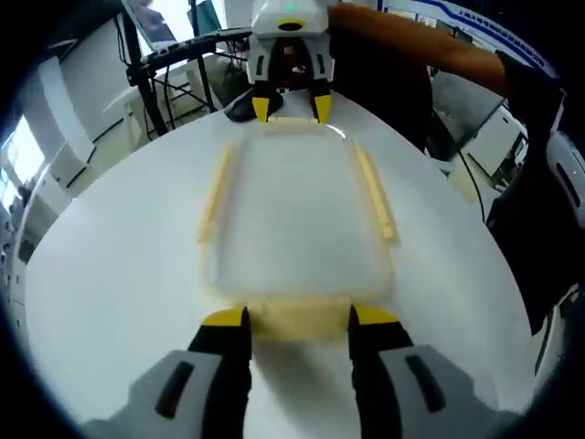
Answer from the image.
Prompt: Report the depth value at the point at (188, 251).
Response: 14.8 centimeters

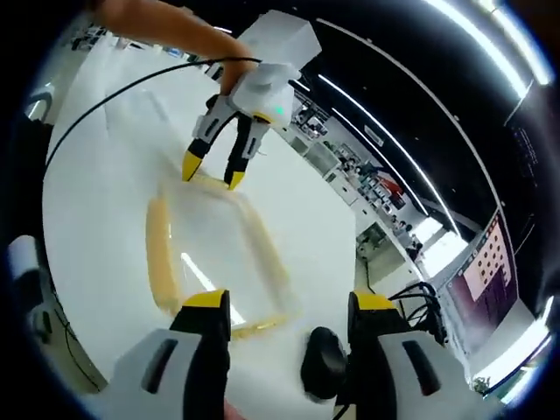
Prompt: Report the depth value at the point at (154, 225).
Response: 15.5 centimeters

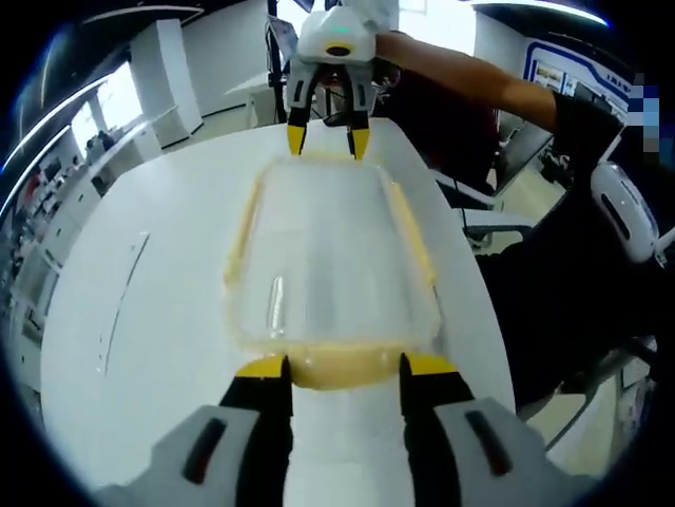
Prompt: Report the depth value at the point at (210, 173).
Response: 43.9 centimeters

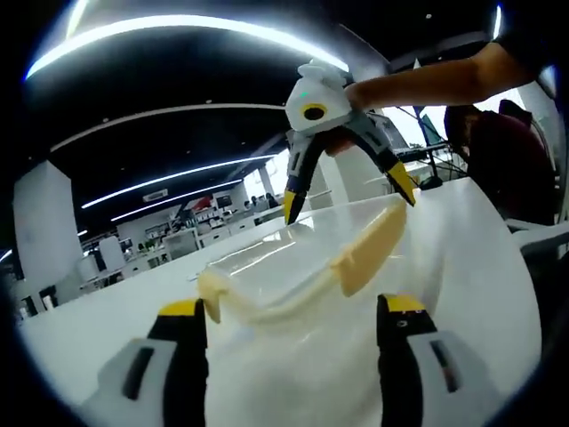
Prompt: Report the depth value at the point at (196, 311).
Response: 8.2 centimeters

